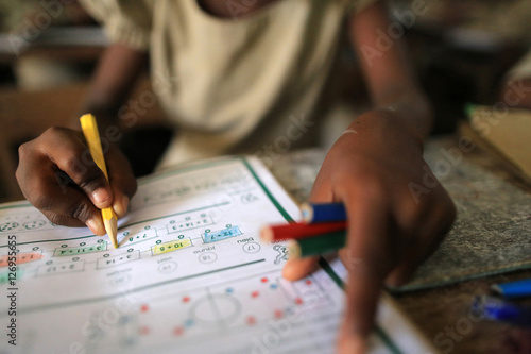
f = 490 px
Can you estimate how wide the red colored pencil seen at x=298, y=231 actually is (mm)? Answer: 8 mm
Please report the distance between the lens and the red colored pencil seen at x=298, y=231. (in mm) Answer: 272 mm
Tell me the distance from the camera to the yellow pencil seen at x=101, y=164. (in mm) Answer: 399 mm
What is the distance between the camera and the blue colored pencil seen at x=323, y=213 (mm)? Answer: 277 mm
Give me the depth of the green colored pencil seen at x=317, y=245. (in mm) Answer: 275 mm
